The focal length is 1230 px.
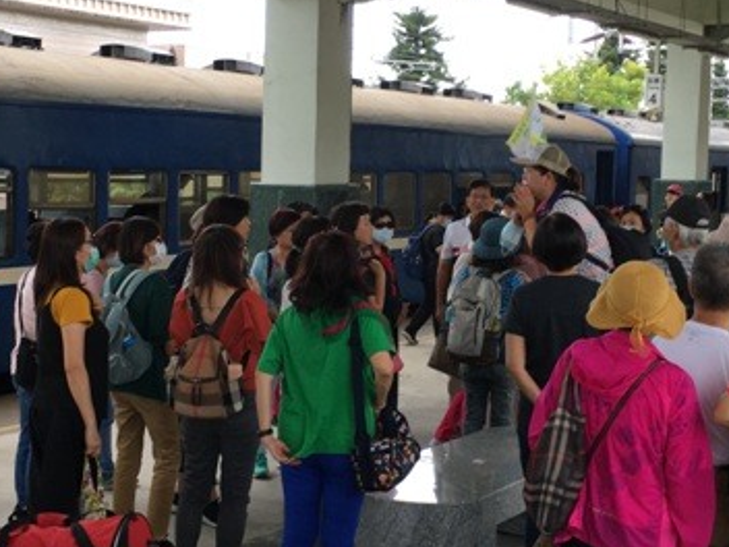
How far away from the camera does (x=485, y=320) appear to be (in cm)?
665

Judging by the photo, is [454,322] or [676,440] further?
[454,322]

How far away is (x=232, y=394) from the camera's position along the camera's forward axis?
5.46 meters

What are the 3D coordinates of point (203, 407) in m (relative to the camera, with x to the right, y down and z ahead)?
(-0.72, 0.60, 5.46)

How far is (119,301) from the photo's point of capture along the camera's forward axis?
6020 mm

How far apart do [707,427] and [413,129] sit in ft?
38.2

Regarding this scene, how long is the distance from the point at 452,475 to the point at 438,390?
515 cm

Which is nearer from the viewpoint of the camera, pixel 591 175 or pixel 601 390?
pixel 601 390

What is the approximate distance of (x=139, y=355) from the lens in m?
5.93

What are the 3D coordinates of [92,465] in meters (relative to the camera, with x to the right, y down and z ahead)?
(-1.21, 0.85, 5.41)

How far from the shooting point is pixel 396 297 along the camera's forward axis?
25.8 feet

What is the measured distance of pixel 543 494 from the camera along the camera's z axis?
4007mm

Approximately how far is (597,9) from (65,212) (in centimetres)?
687

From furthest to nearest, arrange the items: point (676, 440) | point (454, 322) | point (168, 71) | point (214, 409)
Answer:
point (168, 71) > point (454, 322) > point (214, 409) > point (676, 440)

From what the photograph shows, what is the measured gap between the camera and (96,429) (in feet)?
17.8

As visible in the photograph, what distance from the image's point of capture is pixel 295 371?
4.84m

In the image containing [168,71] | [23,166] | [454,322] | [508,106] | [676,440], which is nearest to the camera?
[676,440]

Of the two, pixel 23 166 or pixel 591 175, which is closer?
pixel 23 166

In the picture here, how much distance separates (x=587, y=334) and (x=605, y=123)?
17440 millimetres

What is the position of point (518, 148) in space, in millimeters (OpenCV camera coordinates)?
(998, -814, 7978)

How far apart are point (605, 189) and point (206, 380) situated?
1692 centimetres

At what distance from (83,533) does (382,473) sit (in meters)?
1.35

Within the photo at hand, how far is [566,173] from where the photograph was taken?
6980 millimetres
